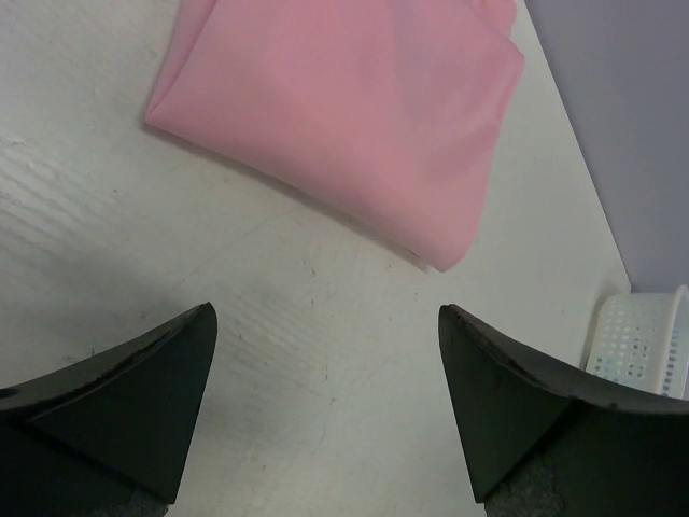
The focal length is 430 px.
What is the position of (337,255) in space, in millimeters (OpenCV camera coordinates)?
(-3, -4, 247)

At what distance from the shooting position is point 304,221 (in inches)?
8.96

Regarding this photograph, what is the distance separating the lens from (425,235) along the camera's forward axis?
254 mm

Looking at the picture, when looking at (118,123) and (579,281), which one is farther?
(579,281)

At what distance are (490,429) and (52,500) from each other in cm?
8.6

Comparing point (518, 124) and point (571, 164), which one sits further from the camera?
point (571, 164)

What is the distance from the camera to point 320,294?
0.787 ft

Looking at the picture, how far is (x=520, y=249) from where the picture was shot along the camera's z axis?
1.339 ft

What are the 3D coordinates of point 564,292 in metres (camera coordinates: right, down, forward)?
(0.264, 0.034, 0.499)

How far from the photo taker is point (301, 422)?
0.238 metres

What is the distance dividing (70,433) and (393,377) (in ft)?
0.789

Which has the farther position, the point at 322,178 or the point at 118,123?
the point at 322,178

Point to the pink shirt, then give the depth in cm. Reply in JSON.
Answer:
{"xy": [366, 140], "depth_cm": 20.5}

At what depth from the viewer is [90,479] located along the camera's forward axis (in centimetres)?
7.5

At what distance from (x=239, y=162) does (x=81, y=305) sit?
90 mm

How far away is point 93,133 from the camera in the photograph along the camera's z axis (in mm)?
156

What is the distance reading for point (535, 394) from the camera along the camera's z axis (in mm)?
75

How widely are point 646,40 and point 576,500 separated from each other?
44.6 cm
